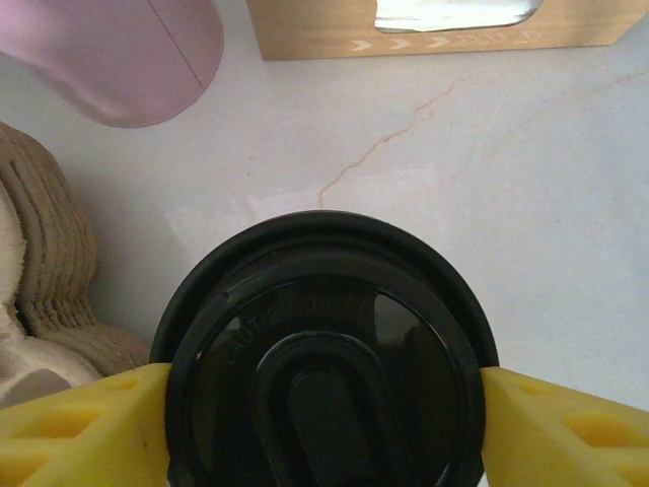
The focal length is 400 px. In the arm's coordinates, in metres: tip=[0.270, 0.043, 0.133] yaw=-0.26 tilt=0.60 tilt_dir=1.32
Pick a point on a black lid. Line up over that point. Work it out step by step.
Black lid: pixel (328, 344)
Going straight down, the gripper lands at: (328, 386)
Error right in the picture ≈ 0.000 m
Error up in the picture ≈ 0.011 m
Picture right, in the arm's axes = (cos(yaw), sin(yaw)) = (cos(-0.26), sin(-0.26)) = (0.966, -0.257)
Picture up, in the arm's axes = (-sin(yaw), cos(yaw)) = (0.257, 0.966)
Move = error right × picture right + error up × picture up = 0.000 × (0.966, -0.257) + 0.011 × (0.257, 0.966) = (0.003, 0.011) m
New position = tip + move = (0.270, 0.043) + (0.003, 0.011) = (0.273, 0.054) m
Distance to move = √(0.003² + 0.011²) = 0.011 m
Lined up before the move (within 0.02 m)? 0.011 < 0.02, so yes
